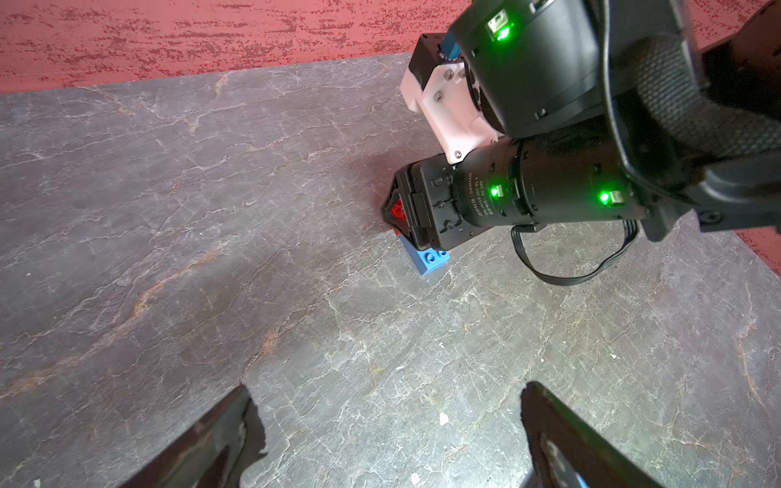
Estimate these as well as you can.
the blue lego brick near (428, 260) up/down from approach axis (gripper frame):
6 centimeters down
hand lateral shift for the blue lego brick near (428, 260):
4 centimeters right
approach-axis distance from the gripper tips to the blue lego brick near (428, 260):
18 centimeters
